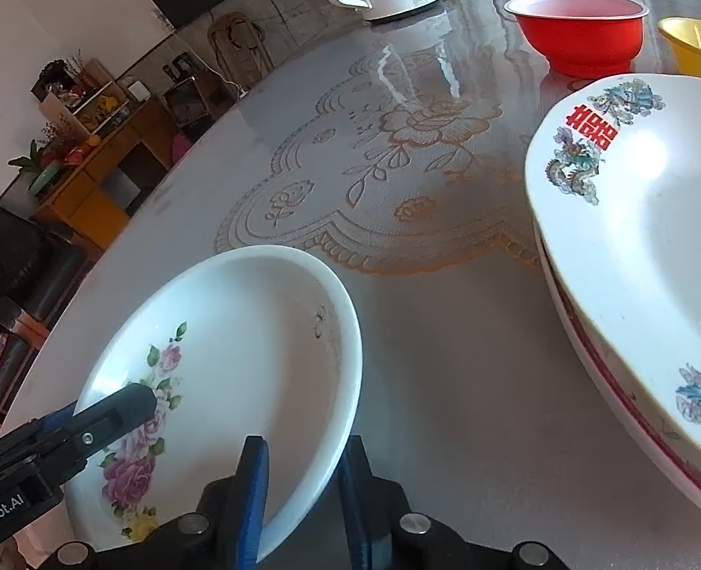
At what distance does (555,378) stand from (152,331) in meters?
0.183

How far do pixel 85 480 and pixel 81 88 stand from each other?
10.957ft

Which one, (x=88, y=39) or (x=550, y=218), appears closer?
(x=550, y=218)

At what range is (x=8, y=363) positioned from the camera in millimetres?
1606

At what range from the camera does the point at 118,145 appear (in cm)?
233.5

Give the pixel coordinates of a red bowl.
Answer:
(579, 33)

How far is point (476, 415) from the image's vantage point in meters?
0.119

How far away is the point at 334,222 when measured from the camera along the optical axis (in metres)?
0.218

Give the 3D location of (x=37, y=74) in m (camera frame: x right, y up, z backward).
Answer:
(-2.232, 1.731, -1.994)

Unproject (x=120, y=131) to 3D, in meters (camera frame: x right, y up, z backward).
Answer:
(-1.560, 1.157, -2.331)

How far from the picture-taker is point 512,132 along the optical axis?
0.691 feet

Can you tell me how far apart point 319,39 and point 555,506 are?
750 millimetres

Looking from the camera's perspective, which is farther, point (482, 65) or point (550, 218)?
point (482, 65)

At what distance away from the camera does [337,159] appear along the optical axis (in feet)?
0.875

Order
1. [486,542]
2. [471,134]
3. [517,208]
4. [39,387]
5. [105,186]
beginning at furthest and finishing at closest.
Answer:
[105,186]
[39,387]
[471,134]
[517,208]
[486,542]

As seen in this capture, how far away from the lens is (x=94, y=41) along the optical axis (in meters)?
2.104

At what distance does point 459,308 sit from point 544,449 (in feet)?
0.206

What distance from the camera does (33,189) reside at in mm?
2006
